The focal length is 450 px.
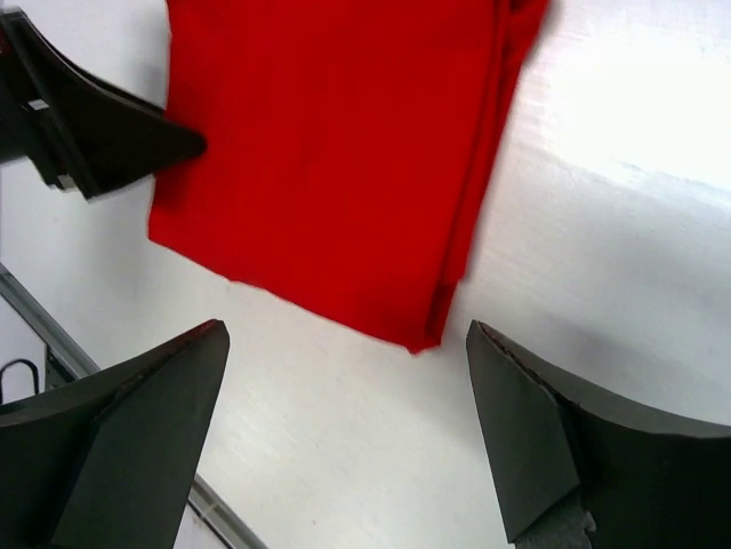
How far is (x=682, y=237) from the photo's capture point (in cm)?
19.2

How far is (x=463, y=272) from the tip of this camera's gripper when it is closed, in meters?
0.115

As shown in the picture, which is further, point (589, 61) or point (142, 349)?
point (142, 349)

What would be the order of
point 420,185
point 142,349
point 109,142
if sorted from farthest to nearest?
point 142,349, point 109,142, point 420,185

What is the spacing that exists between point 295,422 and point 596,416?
30.3 cm

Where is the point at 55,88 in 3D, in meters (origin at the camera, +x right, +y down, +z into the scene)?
(-0.173, -0.107, 0.247)

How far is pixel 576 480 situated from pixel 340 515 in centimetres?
30.5

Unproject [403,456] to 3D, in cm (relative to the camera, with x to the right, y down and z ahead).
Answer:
(2.5, 11.6, 29.6)

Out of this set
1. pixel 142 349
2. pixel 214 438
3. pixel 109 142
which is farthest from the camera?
pixel 142 349

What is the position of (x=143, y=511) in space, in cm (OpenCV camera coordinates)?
(-4.7, 4.9, 9.4)

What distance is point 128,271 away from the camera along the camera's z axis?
0.445 meters

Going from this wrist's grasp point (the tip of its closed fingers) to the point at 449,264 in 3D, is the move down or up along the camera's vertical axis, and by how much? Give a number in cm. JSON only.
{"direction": "up", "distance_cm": 2.6}

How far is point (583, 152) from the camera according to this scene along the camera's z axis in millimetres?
207

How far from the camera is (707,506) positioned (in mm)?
51

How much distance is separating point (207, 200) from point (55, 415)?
0.903ft

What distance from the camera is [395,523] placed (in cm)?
30.9

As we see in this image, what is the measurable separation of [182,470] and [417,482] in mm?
214

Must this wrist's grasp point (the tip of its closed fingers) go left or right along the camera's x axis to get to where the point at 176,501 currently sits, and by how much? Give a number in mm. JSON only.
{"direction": "left", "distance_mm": 41}

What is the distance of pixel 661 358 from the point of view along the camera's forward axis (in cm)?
20.4

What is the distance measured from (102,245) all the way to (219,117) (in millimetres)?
246

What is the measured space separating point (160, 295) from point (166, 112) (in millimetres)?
172

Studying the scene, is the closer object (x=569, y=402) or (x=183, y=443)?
(x=569, y=402)

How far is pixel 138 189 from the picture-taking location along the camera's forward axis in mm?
412

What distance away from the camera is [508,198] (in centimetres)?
23.0

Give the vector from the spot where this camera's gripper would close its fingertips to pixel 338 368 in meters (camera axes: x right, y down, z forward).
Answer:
(-0.013, 0.045, 0.164)

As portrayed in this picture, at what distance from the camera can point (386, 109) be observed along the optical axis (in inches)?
9.80

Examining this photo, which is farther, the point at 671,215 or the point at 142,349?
the point at 142,349
